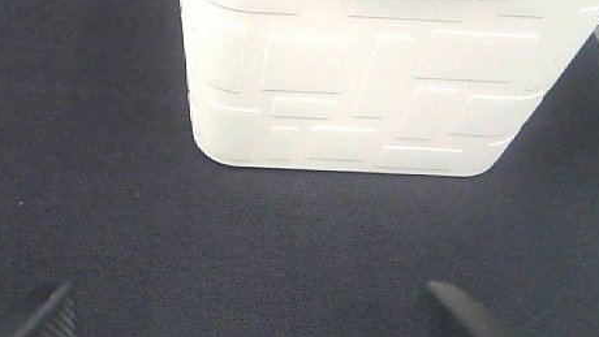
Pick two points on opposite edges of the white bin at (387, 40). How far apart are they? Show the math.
Physical span: about 20.8 cm
Opposite edges: (182, 24), (598, 24)
Span in the image = 598 - 182 = 416 px
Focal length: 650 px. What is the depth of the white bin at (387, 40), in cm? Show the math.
Depth = focal length * physical span / span in the image = 650 * 20.8 / 416 = 32.5 cm
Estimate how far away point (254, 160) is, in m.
0.44
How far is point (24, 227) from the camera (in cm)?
40.8
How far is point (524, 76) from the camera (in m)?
0.36
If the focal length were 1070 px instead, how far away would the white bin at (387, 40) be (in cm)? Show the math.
Depth = focal length * physical span / span in the image = 1070 * 20.8 / 416 = 53.5 cm
